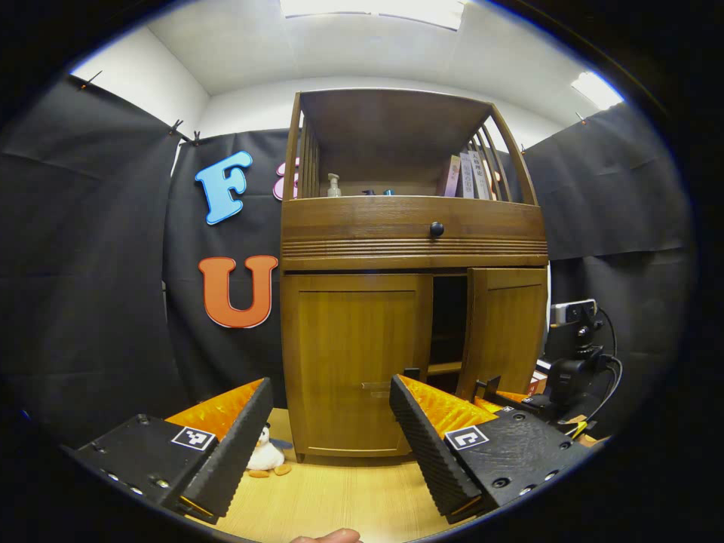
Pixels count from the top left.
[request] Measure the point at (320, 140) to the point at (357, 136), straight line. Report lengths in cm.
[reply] Approx. 12.6 cm.
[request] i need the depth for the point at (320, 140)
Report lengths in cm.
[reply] Approx. 69.7 cm.
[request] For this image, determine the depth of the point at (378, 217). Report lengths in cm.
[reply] Approx. 40.2 cm.
